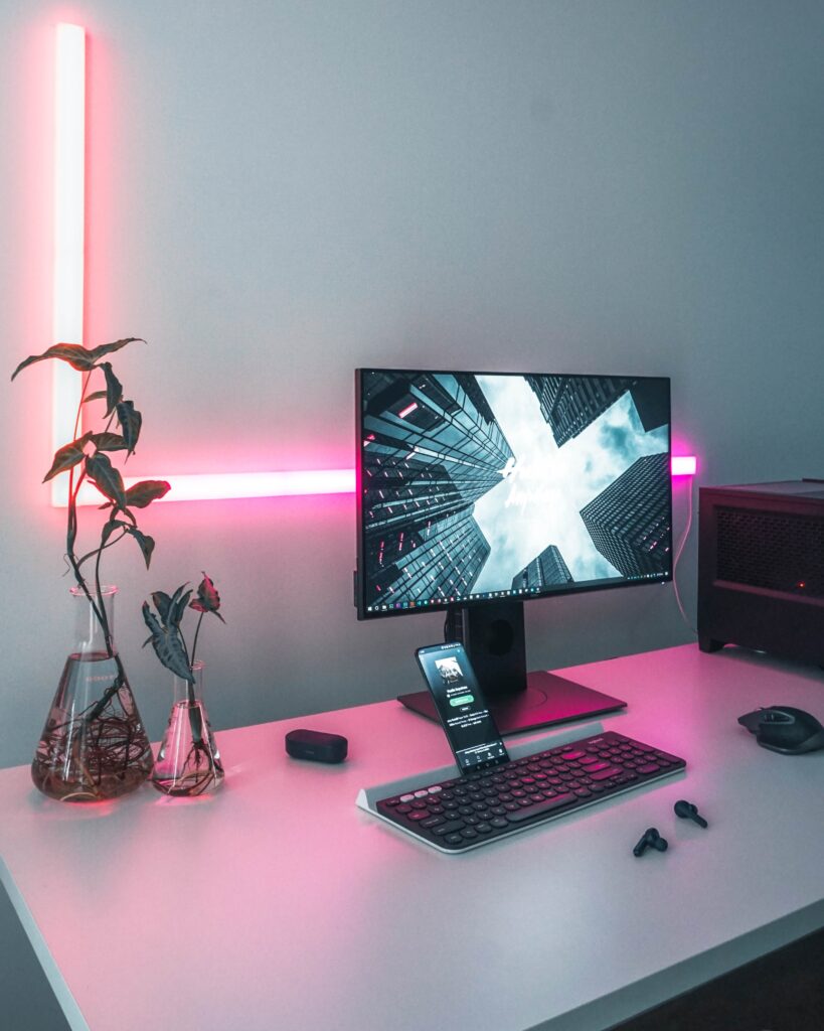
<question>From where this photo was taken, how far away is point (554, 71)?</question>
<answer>81.1 in</answer>
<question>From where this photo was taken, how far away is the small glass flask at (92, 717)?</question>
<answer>59.7 in</answer>
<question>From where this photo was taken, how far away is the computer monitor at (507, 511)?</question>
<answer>70.9 in</answer>
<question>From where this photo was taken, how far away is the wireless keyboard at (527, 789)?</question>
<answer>60.3 in</answer>
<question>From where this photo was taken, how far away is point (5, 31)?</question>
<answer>63.4 in</answer>
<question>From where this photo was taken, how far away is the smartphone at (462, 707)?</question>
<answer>64.0 in</answer>
